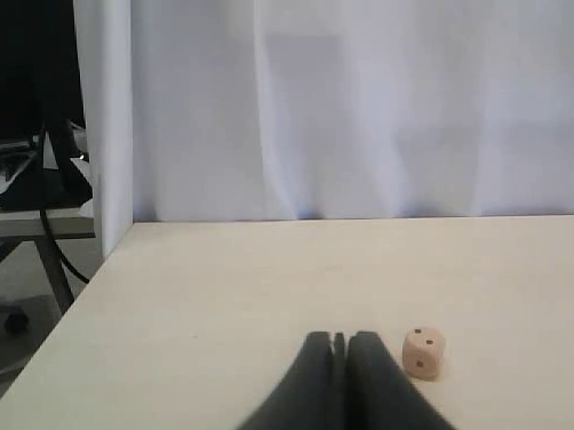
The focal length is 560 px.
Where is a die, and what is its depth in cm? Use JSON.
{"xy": [423, 351], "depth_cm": 42.3}
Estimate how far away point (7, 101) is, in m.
0.965
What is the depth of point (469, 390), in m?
0.425
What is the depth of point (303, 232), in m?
0.666
